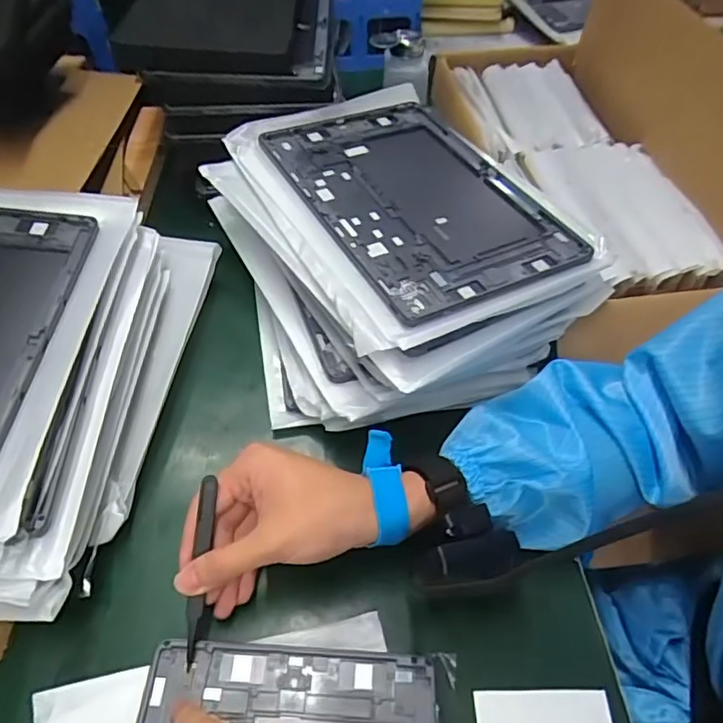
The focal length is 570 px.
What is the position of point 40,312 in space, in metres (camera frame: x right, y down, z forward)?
(-0.212, -0.032, 0.380)

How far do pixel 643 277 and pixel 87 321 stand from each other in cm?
45.0

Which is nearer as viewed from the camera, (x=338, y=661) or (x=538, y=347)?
(x=338, y=661)

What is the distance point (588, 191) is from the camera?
0.571 m

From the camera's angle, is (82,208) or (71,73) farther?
(71,73)

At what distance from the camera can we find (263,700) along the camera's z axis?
0.335 meters

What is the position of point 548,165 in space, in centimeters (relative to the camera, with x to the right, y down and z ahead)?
(19.7, -20.6, 60.5)

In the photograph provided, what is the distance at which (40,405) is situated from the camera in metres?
0.337

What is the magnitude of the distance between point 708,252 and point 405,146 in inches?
11.55

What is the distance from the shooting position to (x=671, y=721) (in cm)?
44.0

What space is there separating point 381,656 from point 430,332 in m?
0.202

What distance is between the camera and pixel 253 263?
1.610 ft

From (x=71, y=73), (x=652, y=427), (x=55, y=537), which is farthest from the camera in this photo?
(x=71, y=73)

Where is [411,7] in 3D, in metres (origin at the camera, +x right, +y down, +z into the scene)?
(0.067, -0.471, 0.765)

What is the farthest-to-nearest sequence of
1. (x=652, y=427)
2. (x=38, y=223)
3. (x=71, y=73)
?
(x=71, y=73), (x=38, y=223), (x=652, y=427)

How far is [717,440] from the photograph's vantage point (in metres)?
0.348

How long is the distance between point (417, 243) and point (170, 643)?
1.027 feet

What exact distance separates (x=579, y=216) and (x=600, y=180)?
58 mm

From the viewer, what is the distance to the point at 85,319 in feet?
1.276

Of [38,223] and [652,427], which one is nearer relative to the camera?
[652,427]

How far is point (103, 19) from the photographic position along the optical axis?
27.26 inches

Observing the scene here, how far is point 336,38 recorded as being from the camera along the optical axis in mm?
791

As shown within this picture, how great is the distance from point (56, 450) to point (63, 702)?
0.141 meters
